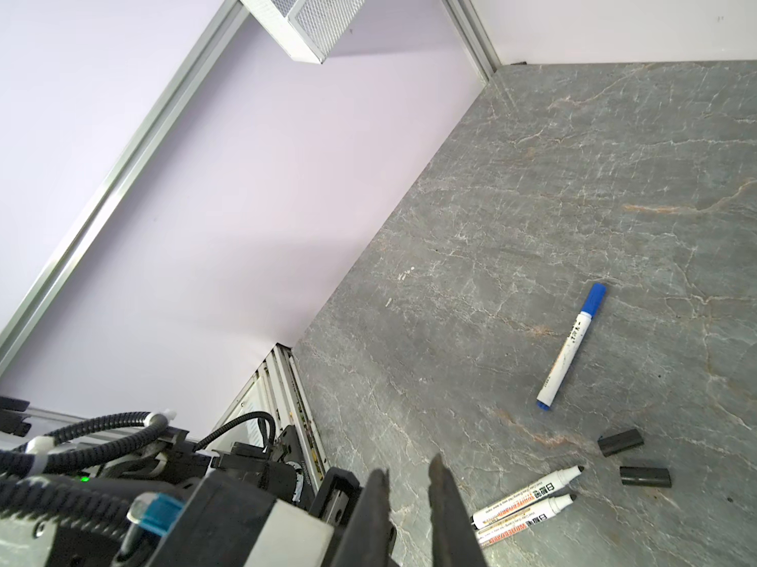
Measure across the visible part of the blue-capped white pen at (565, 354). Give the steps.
Physical span ≈ 14.0 cm
Edge pixels: (540, 407), (600, 283)
Span in the image = √((600 - 540)² + (407 - 283)²) = 138 px
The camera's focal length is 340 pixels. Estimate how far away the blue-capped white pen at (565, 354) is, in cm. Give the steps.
Distance = focal length × physical span / span in the image = 340 × 14.0 / 138 = 34.5 cm
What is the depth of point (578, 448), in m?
0.328
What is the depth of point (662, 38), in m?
0.436
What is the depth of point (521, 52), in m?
0.633
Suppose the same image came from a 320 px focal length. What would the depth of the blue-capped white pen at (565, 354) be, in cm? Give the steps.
Distance = focal length × physical span / span in the image = 320 × 14.0 / 138 = 32.5 cm
